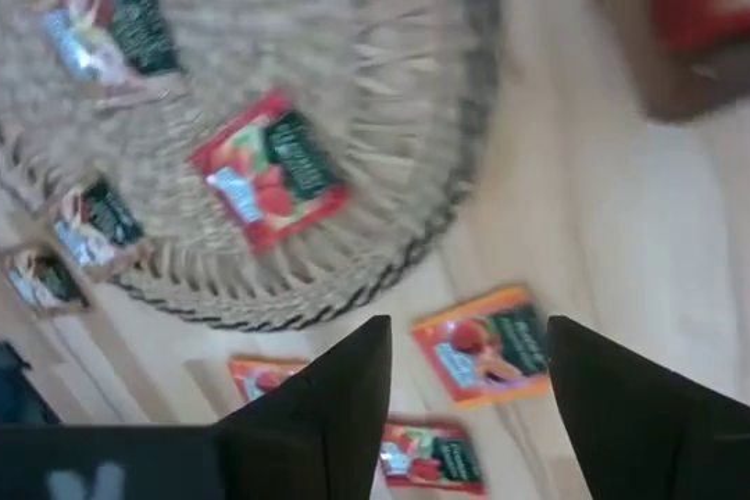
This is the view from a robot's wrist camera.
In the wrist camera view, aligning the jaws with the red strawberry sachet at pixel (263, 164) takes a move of 0.096m to the left and 0.016m up.
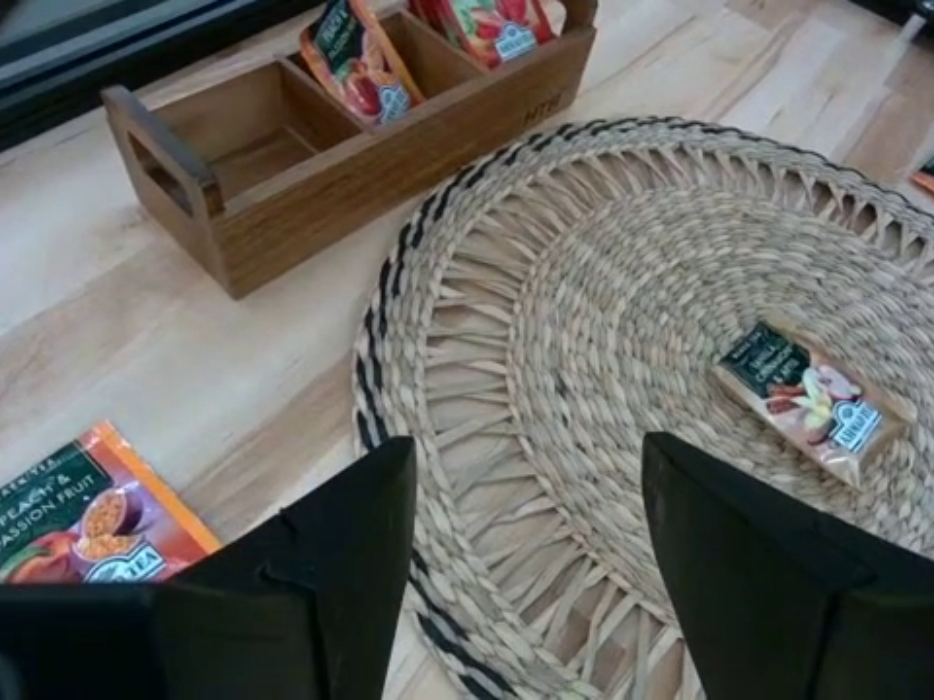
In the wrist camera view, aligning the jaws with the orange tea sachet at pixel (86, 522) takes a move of 0.147m to the left and 0.073m down.
